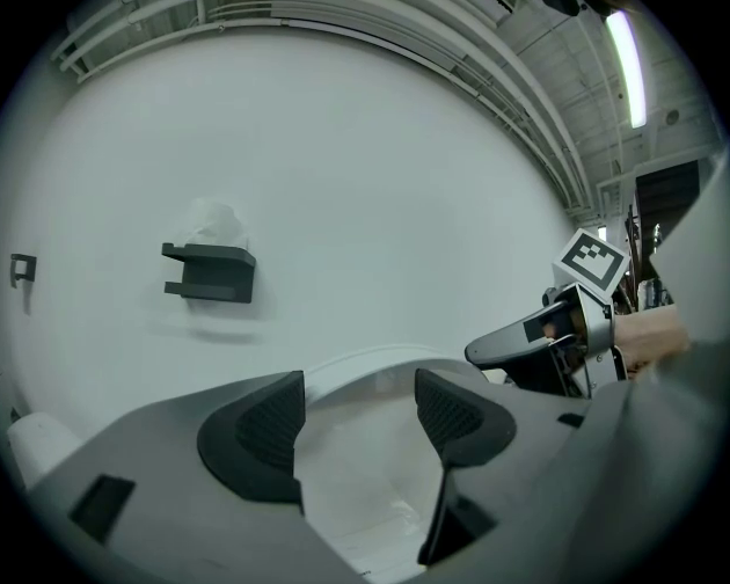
[request] Compare the depth of the spot at pixel (410, 179) and the small black bracket at pixel (210, 274); which is closer to the camera?
[reply] the small black bracket at pixel (210, 274)
[request] How far back from the lens is the spot at pixel (304, 211)?
[reply] about 37.7 centimeters
[request] Say which is nearer to the lens: the spot at pixel (342, 152) or the spot at pixel (469, 257).
[reply] the spot at pixel (342, 152)
[request] Is the spot at pixel (300, 239) more in the foreground than the spot at pixel (510, 172)?
[reply] yes
[request] Can you tell how far the spot at pixel (496, 182) is from the camera?
[reply] about 70.7 centimeters
